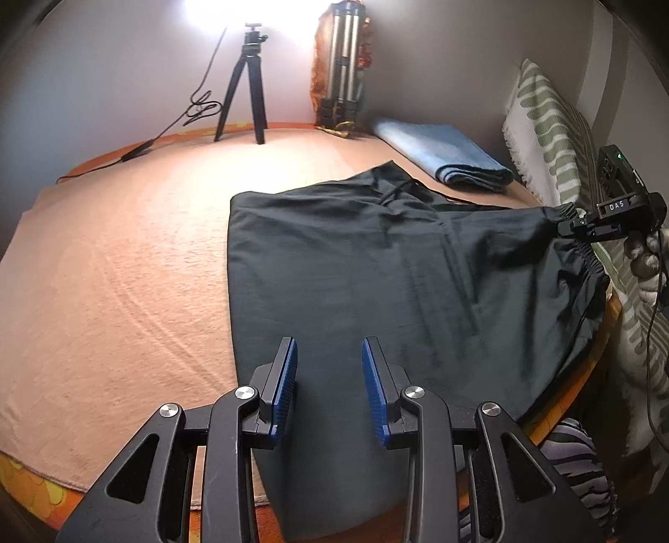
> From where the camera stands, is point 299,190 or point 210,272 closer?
point 210,272
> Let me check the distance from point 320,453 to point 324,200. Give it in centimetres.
20
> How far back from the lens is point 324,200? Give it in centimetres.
22
